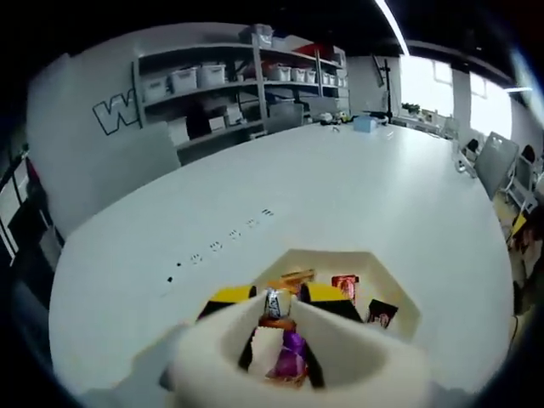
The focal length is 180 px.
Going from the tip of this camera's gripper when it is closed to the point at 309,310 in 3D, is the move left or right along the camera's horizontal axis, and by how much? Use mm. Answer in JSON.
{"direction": "right", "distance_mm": 19}

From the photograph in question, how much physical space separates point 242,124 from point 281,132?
116.4 centimetres

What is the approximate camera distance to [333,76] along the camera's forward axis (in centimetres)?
291.1

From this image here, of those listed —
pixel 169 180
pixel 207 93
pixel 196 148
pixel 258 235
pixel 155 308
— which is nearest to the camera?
pixel 155 308

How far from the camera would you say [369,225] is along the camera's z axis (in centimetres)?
29.6

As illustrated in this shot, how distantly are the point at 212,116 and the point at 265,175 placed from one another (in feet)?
6.939

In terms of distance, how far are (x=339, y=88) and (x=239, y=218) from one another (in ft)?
14.818

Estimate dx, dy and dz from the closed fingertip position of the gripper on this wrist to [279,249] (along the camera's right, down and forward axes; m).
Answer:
(0.008, 0.020, 0.155)

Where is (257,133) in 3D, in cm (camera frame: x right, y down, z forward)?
(-22.8, -90.5, 215.4)

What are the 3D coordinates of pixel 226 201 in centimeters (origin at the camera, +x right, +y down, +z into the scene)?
(-12.0, -0.8, 42.4)

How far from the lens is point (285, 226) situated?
32.5cm

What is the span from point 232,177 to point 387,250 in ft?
1.535

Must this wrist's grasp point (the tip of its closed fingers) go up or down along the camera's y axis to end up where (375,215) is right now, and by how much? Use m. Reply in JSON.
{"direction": "up", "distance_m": 0.030}

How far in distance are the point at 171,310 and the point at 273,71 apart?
2.958 m

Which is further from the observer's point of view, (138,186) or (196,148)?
(196,148)

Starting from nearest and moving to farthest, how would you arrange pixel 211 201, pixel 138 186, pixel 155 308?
1. pixel 155 308
2. pixel 211 201
3. pixel 138 186

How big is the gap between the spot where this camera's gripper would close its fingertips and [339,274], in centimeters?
13.2

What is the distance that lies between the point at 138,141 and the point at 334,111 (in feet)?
8.725

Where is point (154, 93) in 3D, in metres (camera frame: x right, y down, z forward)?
(-1.192, -1.088, 1.199)

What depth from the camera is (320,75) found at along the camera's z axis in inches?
102.02

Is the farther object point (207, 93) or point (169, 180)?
point (207, 93)

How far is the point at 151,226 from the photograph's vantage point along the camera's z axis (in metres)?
0.370

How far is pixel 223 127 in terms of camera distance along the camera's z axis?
83.93 inches

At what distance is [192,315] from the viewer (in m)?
0.186

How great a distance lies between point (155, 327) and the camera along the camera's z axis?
0.534ft

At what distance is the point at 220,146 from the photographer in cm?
234.8
